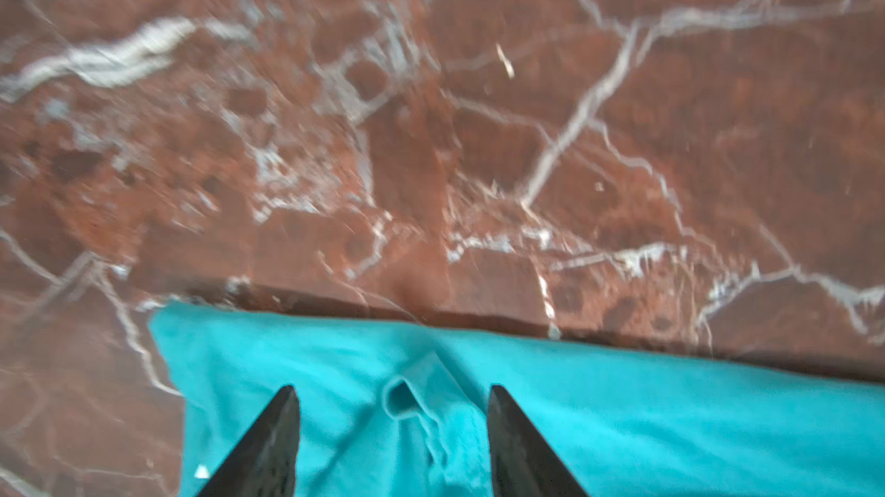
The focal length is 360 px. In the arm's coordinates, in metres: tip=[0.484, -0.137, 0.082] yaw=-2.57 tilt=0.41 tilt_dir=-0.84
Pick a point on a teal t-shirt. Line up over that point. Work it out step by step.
Teal t-shirt: pixel (685, 439)
Going straight down, the gripper lands at: (398, 311)
Error right in the picture ≈ 0.126 m
Error up in the picture ≈ -0.050 m
Picture right, in the arm's axes = (cos(yaw), sin(yaw)) = (cos(-2.57), sin(-2.57)) = (-0.841, -0.541)
Picture up, in the arm's axes = (-sin(yaw), cos(yaw)) = (0.541, -0.841)
Move = error right · picture right + error up · picture up = 0.126 · (-0.841, -0.541) + (-0.050) · (0.541, -0.841) = (-0.133, -0.026) m
New position = tip + move = (0.484, -0.137) + (-0.133, -0.026) = (0.351, -0.163) m
Length of the move = √((-0.133)² + (-0.026)²) = 0.136 m
Lined up before the move (within 0.02 m)? 0.136 ≥ 0.02, so no
